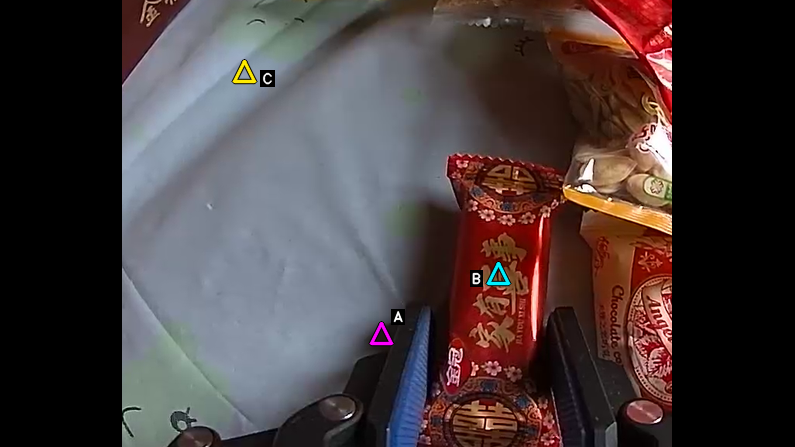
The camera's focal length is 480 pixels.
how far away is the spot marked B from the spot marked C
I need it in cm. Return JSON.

{"estimate_cm": 13.2}

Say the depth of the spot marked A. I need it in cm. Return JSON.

{"estimate_cm": 12.6}

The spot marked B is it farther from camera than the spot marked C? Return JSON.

{"estimate": false}

